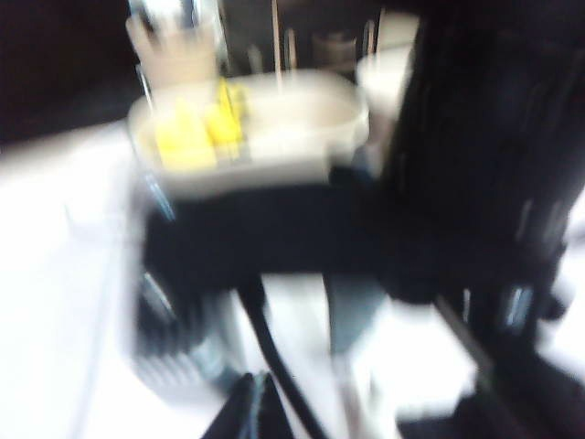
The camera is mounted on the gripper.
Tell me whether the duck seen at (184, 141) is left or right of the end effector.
left
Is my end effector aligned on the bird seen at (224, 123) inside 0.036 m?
no
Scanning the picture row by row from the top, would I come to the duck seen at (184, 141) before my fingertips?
yes
